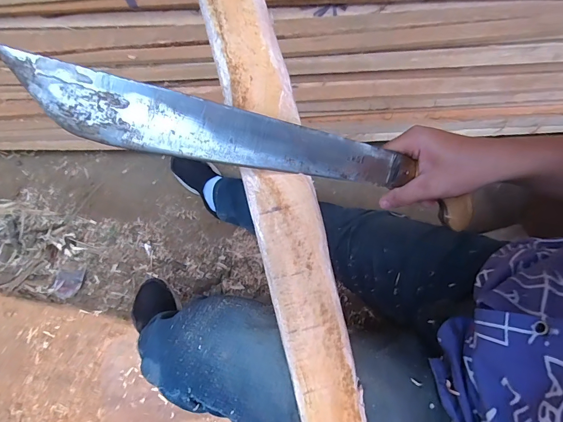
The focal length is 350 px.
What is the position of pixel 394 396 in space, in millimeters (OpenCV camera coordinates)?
(113, 186, 350)

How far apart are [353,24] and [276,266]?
2.118 feet

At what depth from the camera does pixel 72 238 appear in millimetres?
1032

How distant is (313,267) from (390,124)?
638 millimetres

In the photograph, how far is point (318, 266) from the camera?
309mm

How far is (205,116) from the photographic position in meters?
0.25

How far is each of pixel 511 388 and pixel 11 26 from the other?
1210 mm

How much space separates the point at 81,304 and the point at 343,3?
101.8cm

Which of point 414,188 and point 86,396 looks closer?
point 414,188

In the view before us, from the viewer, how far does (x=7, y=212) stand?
1075 mm

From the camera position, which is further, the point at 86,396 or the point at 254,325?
the point at 86,396

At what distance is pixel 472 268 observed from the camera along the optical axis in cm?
48.9

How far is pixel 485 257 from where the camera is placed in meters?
0.49

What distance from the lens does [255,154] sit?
0.28 meters

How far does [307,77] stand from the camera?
800mm

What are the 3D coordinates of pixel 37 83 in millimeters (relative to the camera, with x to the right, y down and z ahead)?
(-144, -75, 204)

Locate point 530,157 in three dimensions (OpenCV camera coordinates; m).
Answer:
(0.228, -0.049, 0.320)

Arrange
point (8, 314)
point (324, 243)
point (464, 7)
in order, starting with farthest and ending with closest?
point (8, 314) → point (464, 7) → point (324, 243)

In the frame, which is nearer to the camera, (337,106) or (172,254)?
(337,106)

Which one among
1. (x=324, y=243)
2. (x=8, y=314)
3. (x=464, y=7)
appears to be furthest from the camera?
(x=8, y=314)

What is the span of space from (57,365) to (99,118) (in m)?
0.88

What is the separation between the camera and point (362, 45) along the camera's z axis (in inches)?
28.88

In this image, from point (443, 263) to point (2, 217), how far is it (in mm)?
1242
